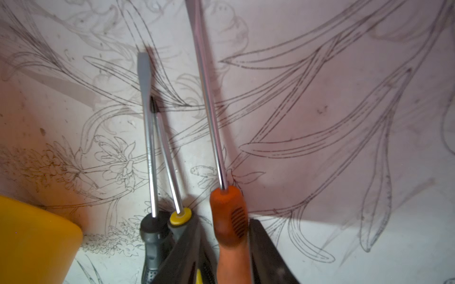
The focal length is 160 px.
<question>The orange screwdriver at [229, 213] is the target. How far do I shift sideways and vertically to align?</question>
<answer>Right: 0.3cm and up: 1.4cm.</answer>
